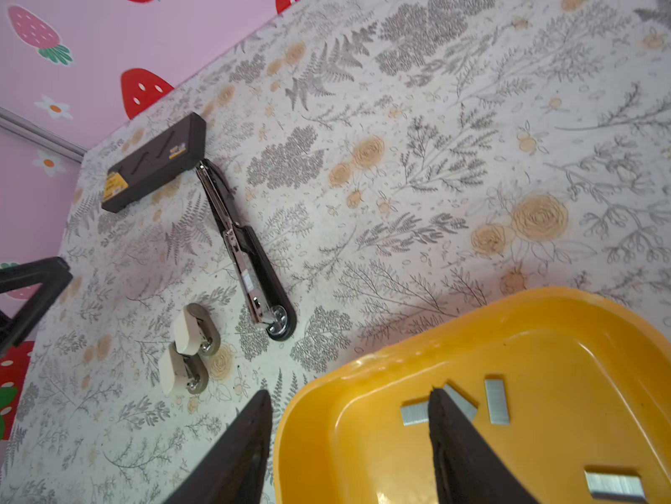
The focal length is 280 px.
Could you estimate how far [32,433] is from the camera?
50.2 centimetres

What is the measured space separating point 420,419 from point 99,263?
2.011 feet

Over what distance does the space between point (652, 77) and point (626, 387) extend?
0.225 m

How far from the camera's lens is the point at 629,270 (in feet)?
0.612

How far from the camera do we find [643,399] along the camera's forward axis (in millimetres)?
160

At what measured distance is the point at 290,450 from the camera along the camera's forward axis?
19.7cm

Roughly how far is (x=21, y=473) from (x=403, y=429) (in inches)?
25.06

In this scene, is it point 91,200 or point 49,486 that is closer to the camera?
point 49,486

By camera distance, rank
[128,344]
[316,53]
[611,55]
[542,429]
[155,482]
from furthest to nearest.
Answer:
1. [128,344]
2. [316,53]
3. [155,482]
4. [611,55]
5. [542,429]

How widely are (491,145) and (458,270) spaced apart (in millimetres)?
117

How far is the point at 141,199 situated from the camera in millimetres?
542

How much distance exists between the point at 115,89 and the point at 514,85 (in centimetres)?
77.7

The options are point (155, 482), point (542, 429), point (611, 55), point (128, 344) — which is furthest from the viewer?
point (128, 344)

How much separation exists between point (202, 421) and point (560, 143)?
1.467 ft

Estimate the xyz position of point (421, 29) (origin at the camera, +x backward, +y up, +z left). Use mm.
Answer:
(-332, 255, -105)

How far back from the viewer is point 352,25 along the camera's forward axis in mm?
393

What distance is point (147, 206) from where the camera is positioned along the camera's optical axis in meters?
0.525

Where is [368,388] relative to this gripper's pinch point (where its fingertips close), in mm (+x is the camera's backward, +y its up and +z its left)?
(-152, -63, -25)

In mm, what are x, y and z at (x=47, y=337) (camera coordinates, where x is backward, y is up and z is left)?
(-567, -149, 541)

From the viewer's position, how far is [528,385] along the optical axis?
194mm

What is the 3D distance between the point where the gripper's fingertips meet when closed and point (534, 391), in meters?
0.171

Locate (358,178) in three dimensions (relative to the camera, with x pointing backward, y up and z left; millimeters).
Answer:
(-320, 79, -27)

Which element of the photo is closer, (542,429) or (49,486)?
(542,429)

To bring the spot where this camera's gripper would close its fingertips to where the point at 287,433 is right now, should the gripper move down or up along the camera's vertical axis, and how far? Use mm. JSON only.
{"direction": "down", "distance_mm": 67}

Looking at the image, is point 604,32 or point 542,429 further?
point 604,32

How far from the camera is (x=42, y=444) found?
0.478m

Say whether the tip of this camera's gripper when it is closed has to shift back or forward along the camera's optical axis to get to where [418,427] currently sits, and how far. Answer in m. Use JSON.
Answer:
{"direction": "forward", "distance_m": 0.128}
